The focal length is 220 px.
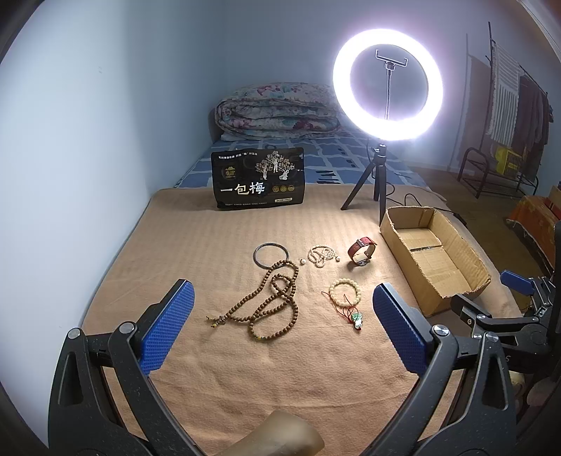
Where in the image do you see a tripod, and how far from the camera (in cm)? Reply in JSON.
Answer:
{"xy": [386, 85], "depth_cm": 35.9}

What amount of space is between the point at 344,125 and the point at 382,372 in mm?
1234

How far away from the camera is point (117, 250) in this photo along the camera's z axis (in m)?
0.428

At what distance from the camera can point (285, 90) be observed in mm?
1006

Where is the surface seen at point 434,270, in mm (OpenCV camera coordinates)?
(327, 106, 368)

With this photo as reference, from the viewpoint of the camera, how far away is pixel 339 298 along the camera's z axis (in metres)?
0.346

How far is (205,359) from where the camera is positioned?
0.839 ft

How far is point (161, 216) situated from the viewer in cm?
53.4

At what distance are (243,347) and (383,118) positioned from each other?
0.518m

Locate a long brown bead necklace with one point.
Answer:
(269, 304)

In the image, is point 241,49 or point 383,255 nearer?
point 383,255

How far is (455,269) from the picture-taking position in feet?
1.181

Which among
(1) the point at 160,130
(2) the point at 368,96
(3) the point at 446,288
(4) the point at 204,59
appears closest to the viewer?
(3) the point at 446,288

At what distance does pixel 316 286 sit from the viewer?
1.208 ft

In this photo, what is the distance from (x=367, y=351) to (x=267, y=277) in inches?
8.54

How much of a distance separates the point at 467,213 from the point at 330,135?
1.148 meters

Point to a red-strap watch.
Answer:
(362,250)

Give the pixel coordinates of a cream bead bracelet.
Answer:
(345, 291)

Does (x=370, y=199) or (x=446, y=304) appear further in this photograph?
(x=370, y=199)

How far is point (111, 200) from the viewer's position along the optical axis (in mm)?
409

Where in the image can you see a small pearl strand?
(321, 254)

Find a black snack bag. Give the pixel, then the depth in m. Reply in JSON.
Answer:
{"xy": [258, 178], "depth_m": 0.540}

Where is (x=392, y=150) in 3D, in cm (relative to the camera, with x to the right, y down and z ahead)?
(100.7, -63.5, 169.3)
